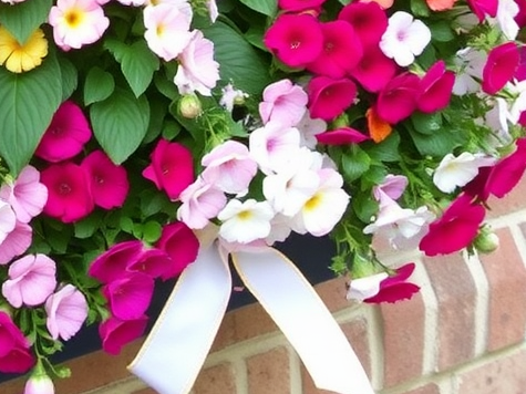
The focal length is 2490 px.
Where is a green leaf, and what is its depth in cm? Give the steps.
Location: (19, 106)
Edges: (11, 170), (47, 55)
Size in the image = sqrt((47 - 11)**2 + (170 - 55)**2) = 121 px
Actual size ~ 9.2 cm
Distance from the camera = focal length * actual size / size in the image = 2490 * 9.2 / 121 = 189.3 cm
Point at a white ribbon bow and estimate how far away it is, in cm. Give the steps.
Location: (281, 304)
Edges: (160, 318), (347, 341)
Size in the image = sqrt((347 - 160)**2 + (341 - 318)**2) = 188 px
Actual size ~ 15.3 cm
Distance from the camera = focal length * actual size / size in the image = 2490 * 15.3 / 188 = 202.6 cm
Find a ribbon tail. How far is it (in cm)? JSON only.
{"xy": [306, 322], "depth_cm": 202.6}
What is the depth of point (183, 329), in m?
2.00
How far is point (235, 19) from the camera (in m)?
2.06
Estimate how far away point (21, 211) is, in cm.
189.1
